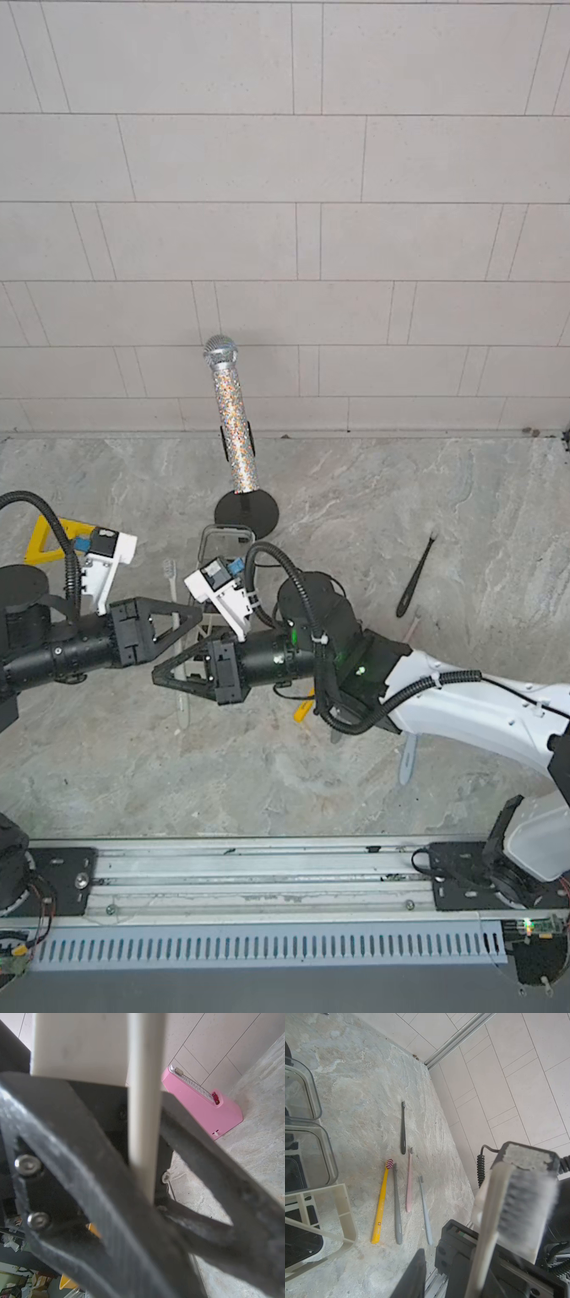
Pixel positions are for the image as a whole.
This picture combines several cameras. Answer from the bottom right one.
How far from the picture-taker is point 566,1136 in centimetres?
54.0

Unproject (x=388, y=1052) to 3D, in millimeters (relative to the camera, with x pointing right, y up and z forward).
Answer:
(-128, 334, 589)

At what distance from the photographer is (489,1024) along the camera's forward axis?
2.169ft

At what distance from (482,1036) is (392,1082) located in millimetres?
456

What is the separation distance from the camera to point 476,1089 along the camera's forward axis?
719mm

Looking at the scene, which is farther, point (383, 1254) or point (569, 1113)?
point (569, 1113)

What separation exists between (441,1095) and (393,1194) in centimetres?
58.9

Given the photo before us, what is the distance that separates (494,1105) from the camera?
2.233 ft

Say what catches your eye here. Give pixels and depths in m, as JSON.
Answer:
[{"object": "yellow brush", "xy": [381, 1203], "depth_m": 0.357}, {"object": "toothbrush holder", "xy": [347, 1203], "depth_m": 0.204}]

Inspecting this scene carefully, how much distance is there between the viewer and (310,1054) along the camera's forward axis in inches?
14.52

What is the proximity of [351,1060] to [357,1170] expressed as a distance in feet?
0.91

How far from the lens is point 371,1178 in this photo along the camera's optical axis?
14.44 inches

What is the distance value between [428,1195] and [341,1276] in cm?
26.8

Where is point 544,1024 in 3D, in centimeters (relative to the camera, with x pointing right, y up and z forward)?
(43.1, 45.2, 55.4)

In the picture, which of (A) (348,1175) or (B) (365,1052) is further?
(B) (365,1052)

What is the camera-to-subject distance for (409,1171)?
458 millimetres

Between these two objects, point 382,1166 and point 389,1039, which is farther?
point 389,1039

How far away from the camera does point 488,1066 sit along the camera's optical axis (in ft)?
2.23
